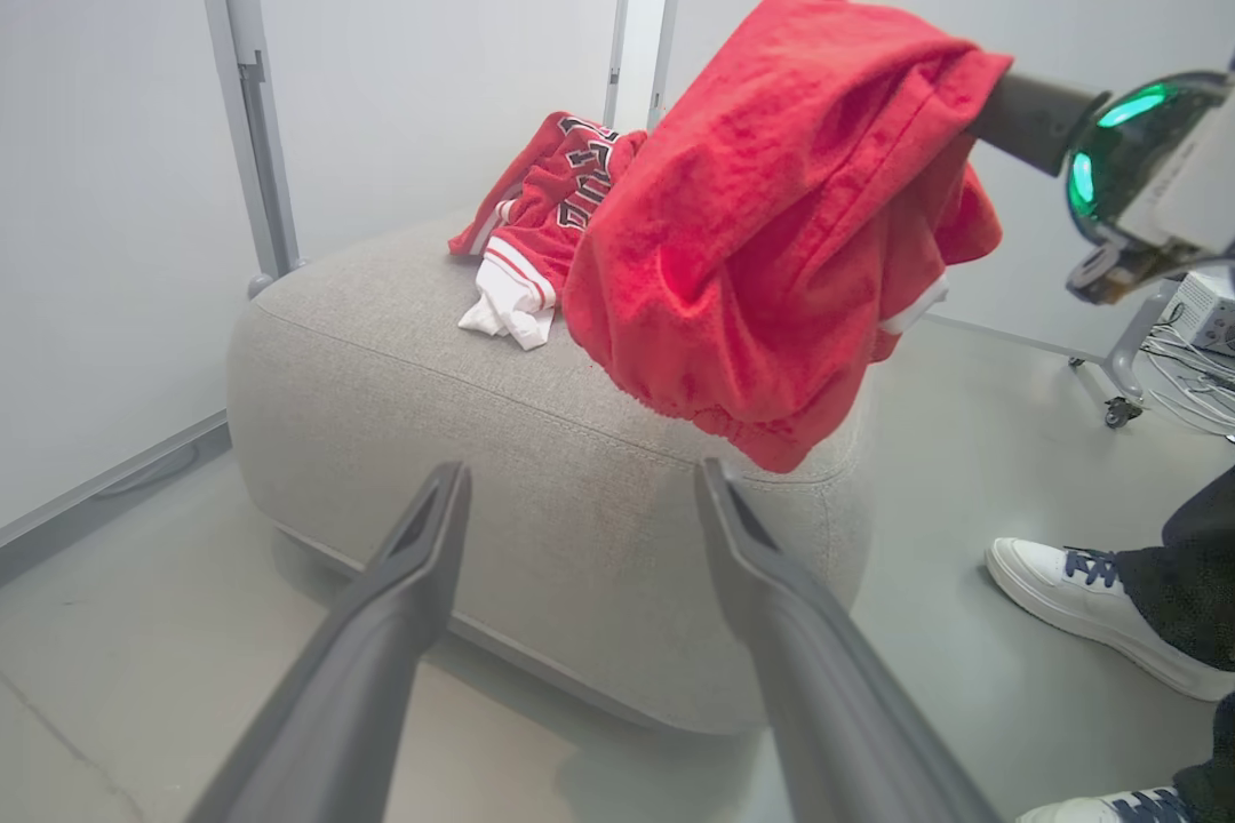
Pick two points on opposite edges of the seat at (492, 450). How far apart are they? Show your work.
True size ≈ 50.8 cm
Edge pixels: (228, 355), (860, 583)
Size in the image = √((860 - 228)² + (583 - 355)²) = 672 px
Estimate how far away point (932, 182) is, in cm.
16.2
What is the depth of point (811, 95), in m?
0.146
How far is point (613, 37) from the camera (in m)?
1.262
